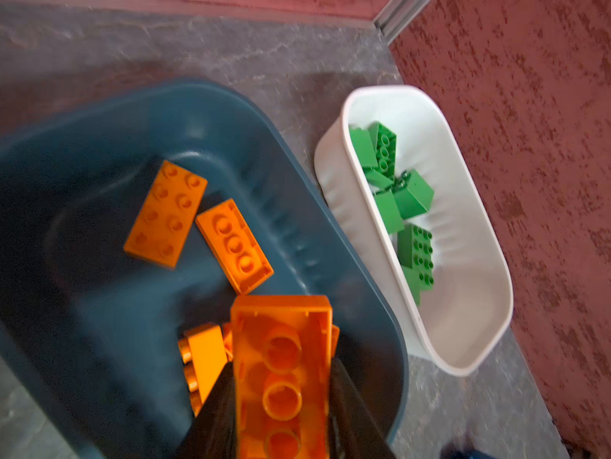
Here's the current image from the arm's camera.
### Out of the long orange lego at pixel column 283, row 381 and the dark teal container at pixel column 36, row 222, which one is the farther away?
Farther: the dark teal container

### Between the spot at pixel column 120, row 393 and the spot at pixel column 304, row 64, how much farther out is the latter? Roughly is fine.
The spot at pixel column 304, row 64 sits 0.16 meters further back.

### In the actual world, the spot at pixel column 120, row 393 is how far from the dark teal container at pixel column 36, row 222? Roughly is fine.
I get 0.10 meters.

